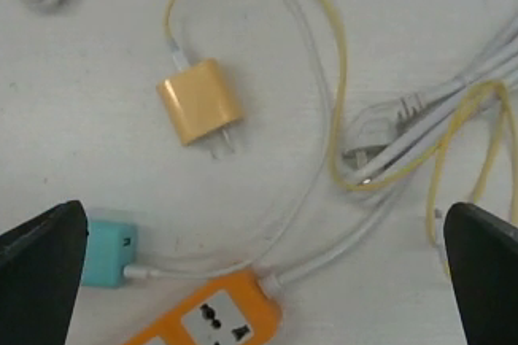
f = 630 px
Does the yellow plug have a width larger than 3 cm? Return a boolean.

True

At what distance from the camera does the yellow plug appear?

Approximately 38.5 cm.

